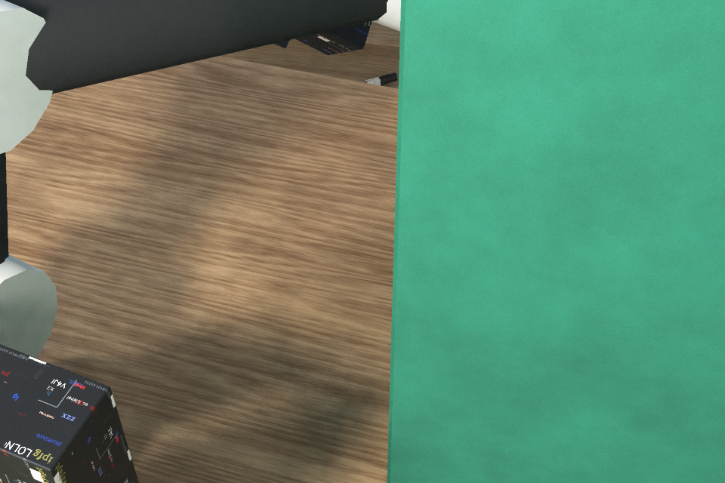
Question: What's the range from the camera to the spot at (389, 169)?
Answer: 115.6 cm

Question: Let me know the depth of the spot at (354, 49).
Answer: 105.9 cm

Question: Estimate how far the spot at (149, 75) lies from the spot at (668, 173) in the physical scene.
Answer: 91.5 cm

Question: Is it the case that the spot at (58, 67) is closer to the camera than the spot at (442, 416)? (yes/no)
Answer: no

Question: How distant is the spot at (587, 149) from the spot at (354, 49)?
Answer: 65.0 cm

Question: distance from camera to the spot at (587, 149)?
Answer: 43.3 cm

